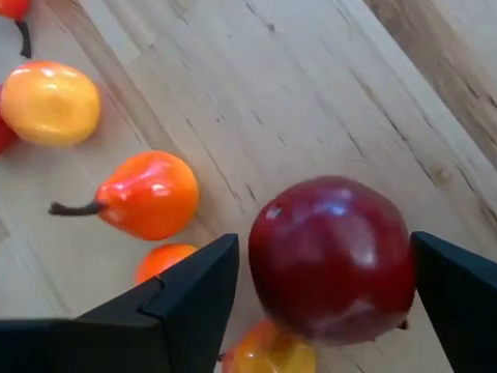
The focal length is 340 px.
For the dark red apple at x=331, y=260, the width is 0.04 meters.
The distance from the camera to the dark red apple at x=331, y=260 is 0.08 meters.
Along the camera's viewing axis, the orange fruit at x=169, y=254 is 0.12 meters out.
